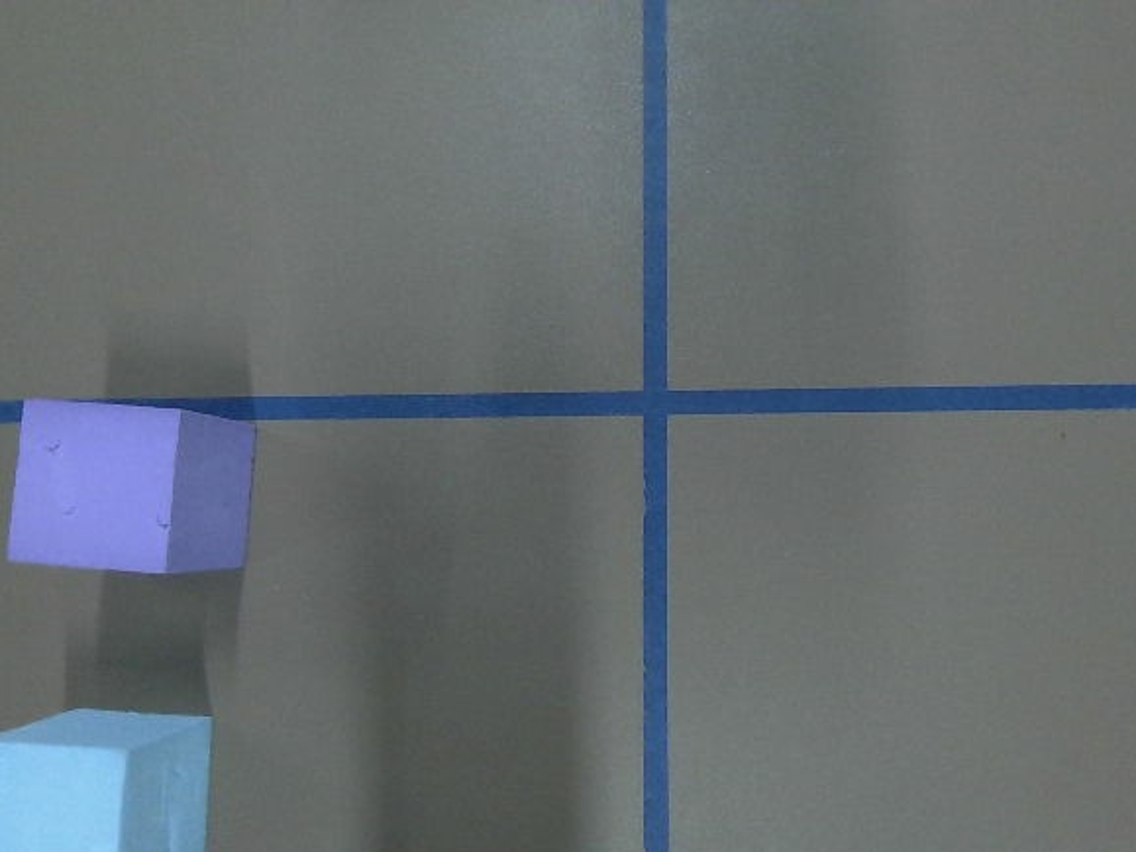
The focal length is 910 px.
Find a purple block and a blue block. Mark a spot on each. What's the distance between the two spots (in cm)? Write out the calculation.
Purple block: at (134, 489), depth ≈ 33.0 cm
Blue block: at (95, 794), depth ≈ 32.4 cm
Gap across the image ≈ 11.0 cm
Depth gap = 33.0 − 32.4 = 0.6 cm
Straight-line distance = √(gap across the image² + depth gap²) = √(11.0² + 0.6²) = 11.0 cm
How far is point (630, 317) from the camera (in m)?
0.384
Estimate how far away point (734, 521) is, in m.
0.375
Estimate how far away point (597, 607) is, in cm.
37.6
